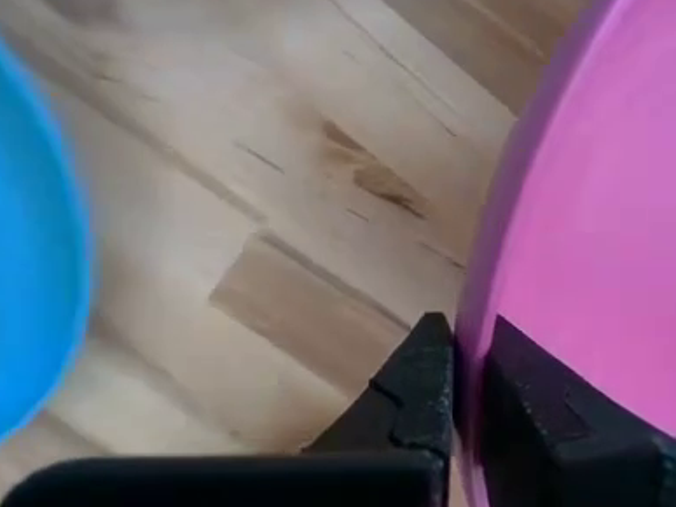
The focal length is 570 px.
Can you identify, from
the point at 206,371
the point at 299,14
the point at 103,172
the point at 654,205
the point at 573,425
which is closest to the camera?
the point at 573,425

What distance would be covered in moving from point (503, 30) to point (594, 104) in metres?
0.102

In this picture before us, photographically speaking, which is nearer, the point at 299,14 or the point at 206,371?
the point at 299,14

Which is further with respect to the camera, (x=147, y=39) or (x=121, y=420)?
(x=121, y=420)

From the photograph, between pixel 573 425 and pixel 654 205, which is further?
pixel 654 205

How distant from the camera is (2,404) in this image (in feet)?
0.784

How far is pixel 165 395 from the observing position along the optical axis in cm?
25.8

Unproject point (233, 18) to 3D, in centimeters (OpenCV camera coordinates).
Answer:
(-3.6, -8.2, 20.2)

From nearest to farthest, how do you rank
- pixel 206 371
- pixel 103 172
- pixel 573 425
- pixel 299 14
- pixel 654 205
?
pixel 573 425
pixel 654 205
pixel 299 14
pixel 103 172
pixel 206 371

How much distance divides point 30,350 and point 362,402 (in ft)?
0.692

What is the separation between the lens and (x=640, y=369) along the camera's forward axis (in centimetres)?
13.1

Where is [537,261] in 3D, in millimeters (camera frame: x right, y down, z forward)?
(40, 2, 109)

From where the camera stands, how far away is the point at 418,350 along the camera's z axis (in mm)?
85

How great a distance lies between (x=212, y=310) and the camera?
24.1 cm

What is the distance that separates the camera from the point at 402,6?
0.636 feet

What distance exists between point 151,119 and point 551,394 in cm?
18.9

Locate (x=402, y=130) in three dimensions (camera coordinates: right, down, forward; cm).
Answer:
(2.5, -4.6, 20.8)

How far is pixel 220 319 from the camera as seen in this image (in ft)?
0.794

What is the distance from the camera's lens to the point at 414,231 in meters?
0.220

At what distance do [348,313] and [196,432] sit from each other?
0.298 ft

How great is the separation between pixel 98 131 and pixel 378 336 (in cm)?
13.3

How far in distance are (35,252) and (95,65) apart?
7.5cm

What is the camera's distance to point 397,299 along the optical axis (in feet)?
0.756
